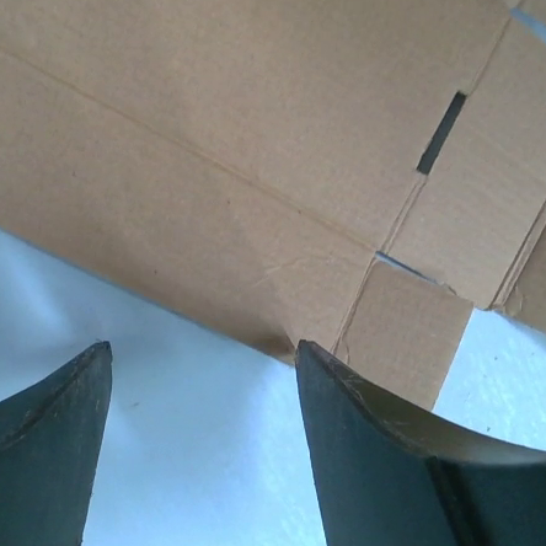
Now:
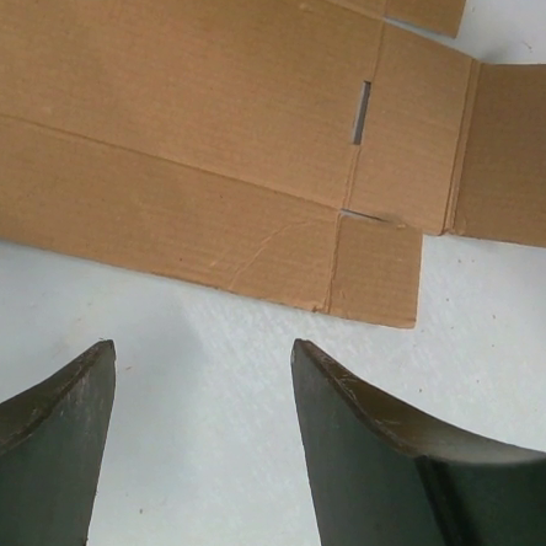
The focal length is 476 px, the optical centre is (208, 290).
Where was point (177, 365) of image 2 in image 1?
[194, 401]
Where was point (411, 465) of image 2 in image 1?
on the gripper
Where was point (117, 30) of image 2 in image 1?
out of view
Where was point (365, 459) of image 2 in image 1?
on the gripper
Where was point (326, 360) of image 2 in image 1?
on the gripper
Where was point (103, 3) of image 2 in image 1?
out of view
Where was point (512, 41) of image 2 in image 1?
out of view
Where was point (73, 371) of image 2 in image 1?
on the gripper
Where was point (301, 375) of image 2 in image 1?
on the gripper
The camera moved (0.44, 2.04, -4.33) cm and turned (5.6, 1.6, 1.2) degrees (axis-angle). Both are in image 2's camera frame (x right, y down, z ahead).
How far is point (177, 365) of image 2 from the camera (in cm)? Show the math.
Match in image 1: (194, 401)
Lens distortion: small
Without the rotation = (194, 401) rotated by (-5.6, -1.6, -1.2) degrees = (183, 452)
Disparity in y = 452 − 365 = 87 px
Pixels from centre = 452 − 290 = 162 px
Depth = (focal length × move down − pixels from centre × move ahead) / disparity = (476 × 2.04 − 162 × (-4.33)) / 87 = (971.04 − (-701.46)) / 87 = 1672.5 / 87 = 19.2 cm
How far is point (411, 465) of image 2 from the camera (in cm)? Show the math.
Match in image 1: it moves with the camera, so can't triangulate
Depth ≈ 6.2 cm
